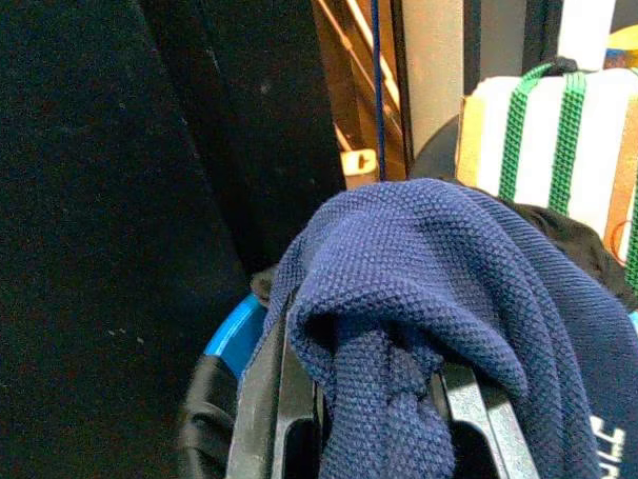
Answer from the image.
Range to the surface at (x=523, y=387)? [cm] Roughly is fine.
Around 7cm.
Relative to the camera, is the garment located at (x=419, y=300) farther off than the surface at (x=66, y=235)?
No.
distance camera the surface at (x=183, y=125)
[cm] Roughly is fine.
Around 29cm.
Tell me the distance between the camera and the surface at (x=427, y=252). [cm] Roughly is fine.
Around 8cm.
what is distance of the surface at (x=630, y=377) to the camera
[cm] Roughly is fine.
Around 11cm.
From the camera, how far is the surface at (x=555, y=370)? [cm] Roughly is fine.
Around 8cm.
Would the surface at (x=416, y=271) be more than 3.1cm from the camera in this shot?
Yes.
